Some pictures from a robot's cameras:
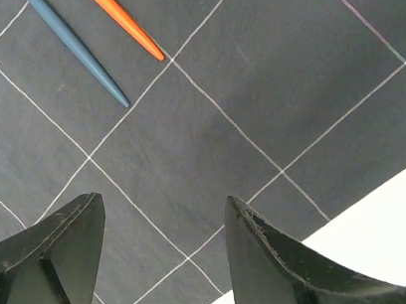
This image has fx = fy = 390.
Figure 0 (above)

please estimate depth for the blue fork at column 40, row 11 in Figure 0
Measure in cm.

24.2 cm

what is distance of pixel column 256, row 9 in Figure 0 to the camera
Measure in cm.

21.8 cm

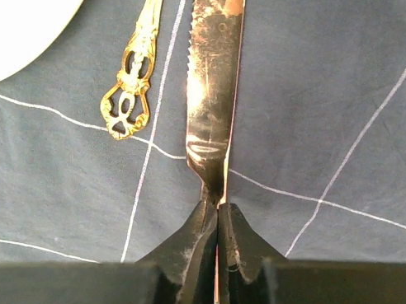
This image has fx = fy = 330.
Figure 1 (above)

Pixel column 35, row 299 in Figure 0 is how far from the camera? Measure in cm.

7.6 cm

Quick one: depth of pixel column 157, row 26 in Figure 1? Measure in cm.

12.3 cm

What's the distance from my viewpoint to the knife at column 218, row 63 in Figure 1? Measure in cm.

12.6 cm

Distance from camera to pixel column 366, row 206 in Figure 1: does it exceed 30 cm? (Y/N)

N

